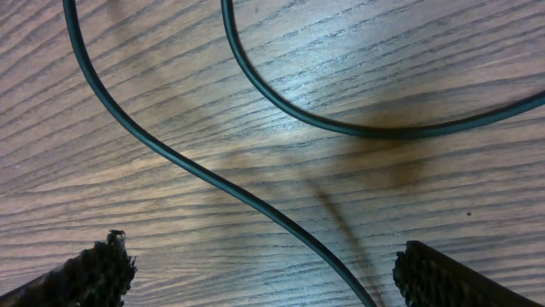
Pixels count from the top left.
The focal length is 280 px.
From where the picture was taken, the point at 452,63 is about 0.11 metres away.
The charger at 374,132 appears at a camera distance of 0.12 metres.
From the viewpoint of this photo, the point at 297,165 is 0.13 metres away.
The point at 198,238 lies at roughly 0.15 metres from the camera.
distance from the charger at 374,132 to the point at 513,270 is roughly 0.09 metres
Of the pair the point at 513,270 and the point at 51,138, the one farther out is the point at 51,138.
